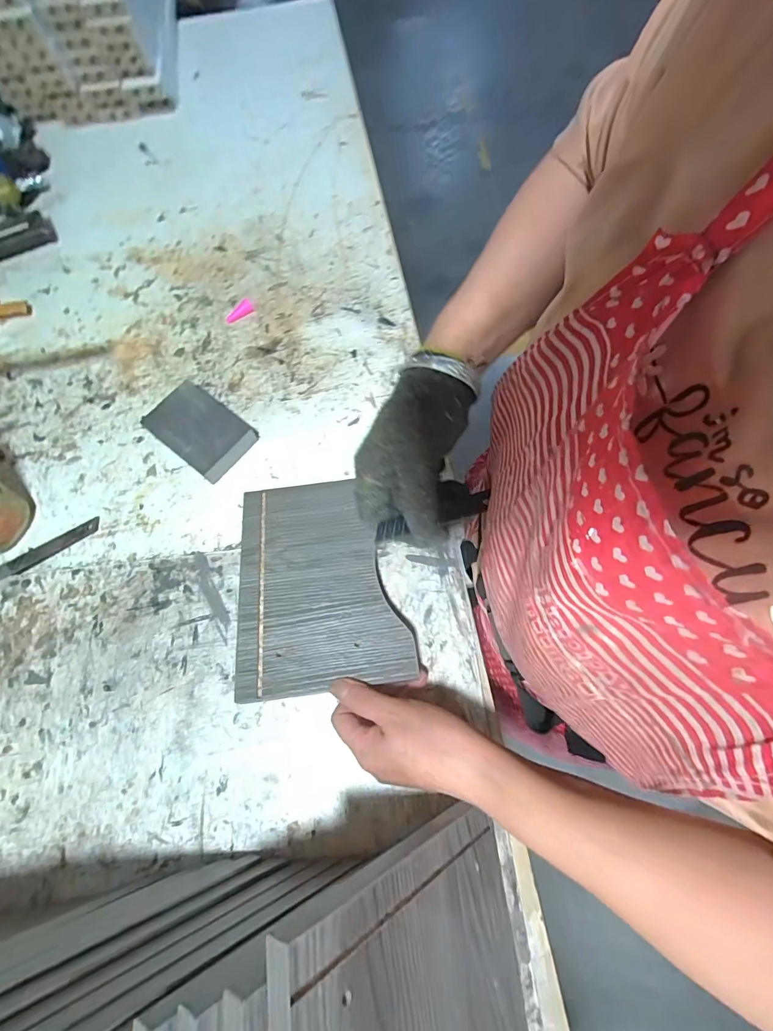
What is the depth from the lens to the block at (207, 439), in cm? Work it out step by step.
Edges: (163, 399), (238, 460)
True size across the view ≈ 10.3 cm
Size in the image = √((238 − 163)² + (460 − 399)²) = 97 px
Focal length ≈ 420 px
Distance = focal length × true size ÷ size in the image = 420 × 10.3 ÷ 97 = 44.6 cm
